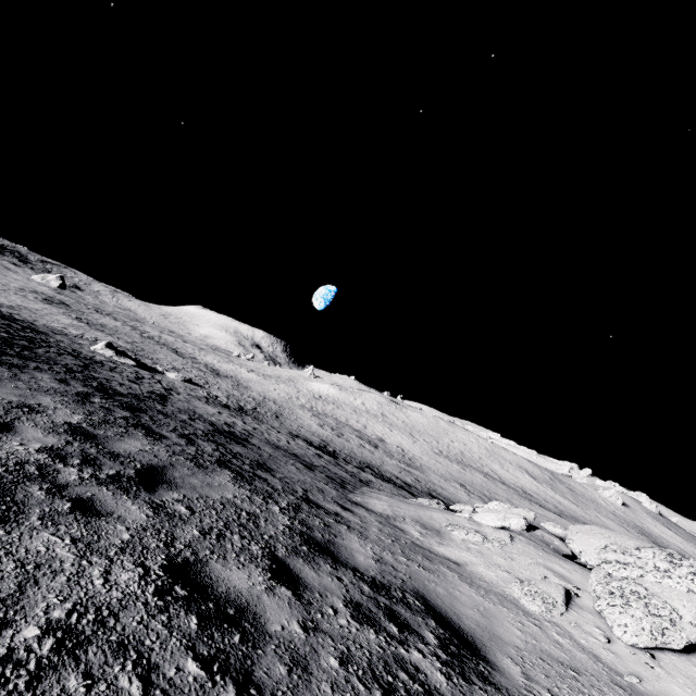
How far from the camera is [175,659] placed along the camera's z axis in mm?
2016

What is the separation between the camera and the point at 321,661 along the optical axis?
250cm

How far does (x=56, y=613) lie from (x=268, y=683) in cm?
131

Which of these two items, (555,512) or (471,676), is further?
(555,512)

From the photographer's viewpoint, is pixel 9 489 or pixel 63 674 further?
pixel 9 489

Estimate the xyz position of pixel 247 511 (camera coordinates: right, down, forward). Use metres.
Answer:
(-1.39, 2.27, 4.82)

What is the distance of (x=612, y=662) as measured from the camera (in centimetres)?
436

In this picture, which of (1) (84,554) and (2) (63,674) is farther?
(1) (84,554)

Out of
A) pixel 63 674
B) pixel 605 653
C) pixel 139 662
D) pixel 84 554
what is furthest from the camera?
pixel 605 653

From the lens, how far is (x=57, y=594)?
215 centimetres

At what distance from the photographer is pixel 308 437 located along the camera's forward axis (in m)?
32.2

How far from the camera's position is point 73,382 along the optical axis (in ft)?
32.4

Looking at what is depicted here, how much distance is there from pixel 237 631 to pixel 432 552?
4900mm

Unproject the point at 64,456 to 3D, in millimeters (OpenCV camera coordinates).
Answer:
(-3530, 1348, 4336)

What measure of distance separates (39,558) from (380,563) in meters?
3.81

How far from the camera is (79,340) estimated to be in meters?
32.9

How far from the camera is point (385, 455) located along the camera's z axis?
42.7m

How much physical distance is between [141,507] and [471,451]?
6989cm

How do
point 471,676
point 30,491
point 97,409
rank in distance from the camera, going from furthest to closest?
point 97,409, point 30,491, point 471,676

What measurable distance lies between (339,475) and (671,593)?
37.0 feet

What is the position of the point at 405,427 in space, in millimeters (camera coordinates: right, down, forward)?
(11002, 15403, 67062)

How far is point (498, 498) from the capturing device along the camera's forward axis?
4209cm

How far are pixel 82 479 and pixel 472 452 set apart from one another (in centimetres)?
6969
